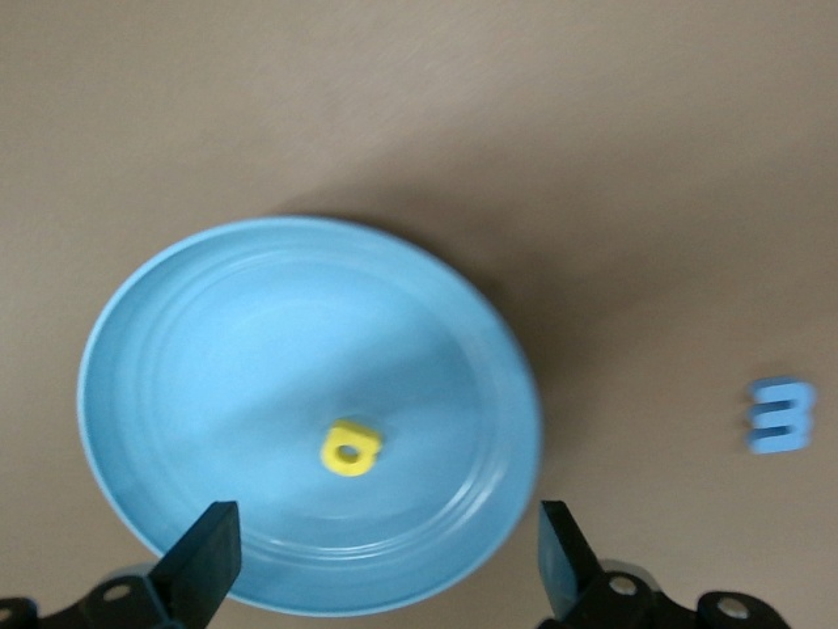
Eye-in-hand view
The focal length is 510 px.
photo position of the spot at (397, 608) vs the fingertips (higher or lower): lower
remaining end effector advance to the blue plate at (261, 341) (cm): 6.5
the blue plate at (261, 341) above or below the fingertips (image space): above
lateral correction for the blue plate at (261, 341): left
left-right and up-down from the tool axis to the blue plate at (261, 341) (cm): 6.2 to the left, 4.7 up
